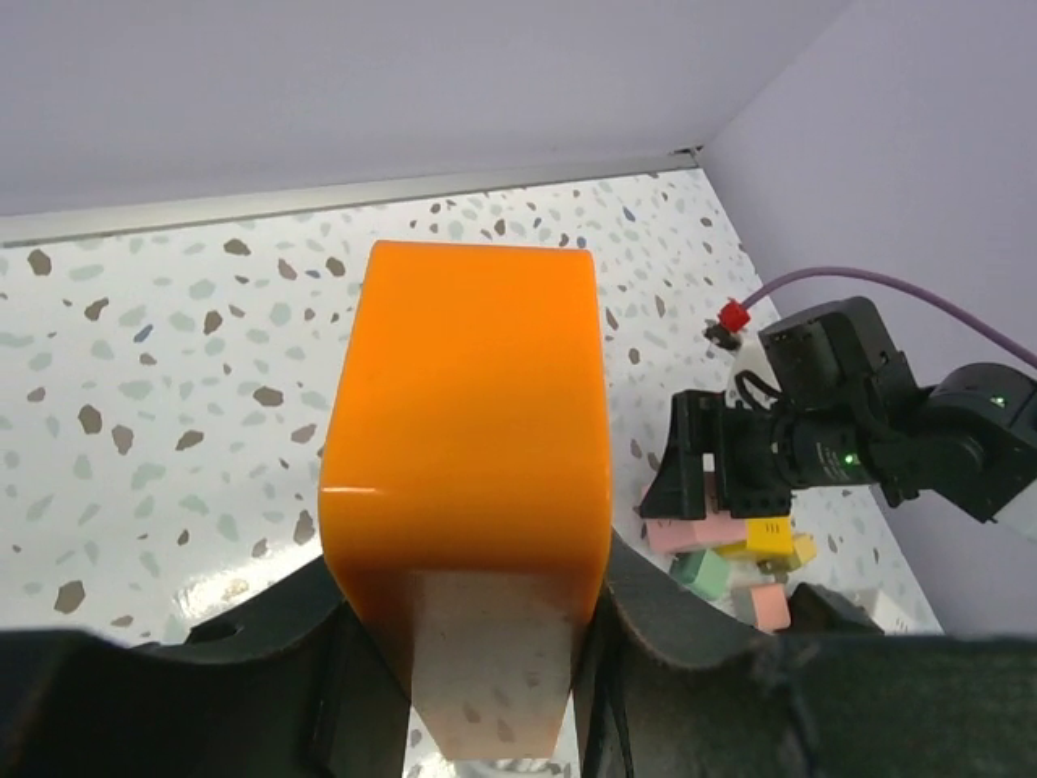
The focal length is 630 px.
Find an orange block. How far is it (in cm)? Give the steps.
Position in the image: (465, 485)
Endpoints: (320, 500), (610, 500)
Span in the image = 610 - 320 = 290 px
Physical span ≈ 3.3 cm
Depth = focal length · physical span / span in the image = 630 · 3.3 / 290 = 7.2 cm
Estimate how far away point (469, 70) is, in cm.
50.0
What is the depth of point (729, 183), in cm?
84.5
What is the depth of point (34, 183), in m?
0.419
